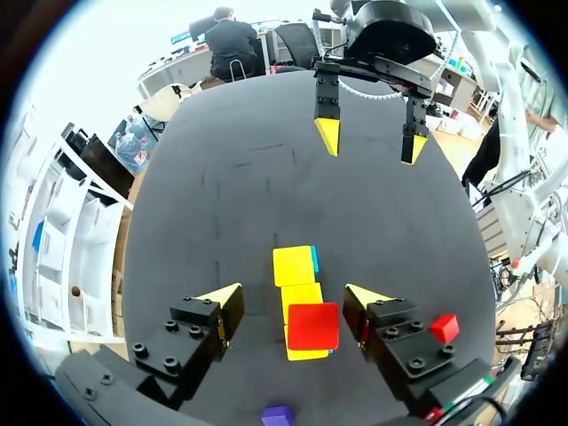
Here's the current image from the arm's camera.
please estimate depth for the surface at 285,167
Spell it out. Thirty centimetres
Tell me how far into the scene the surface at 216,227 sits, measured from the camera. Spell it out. Twenty-six centimetres
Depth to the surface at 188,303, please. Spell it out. Seven centimetres
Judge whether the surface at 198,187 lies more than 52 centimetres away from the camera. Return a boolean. False
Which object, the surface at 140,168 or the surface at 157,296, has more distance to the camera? The surface at 140,168
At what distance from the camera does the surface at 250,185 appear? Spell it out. Twenty-nine centimetres
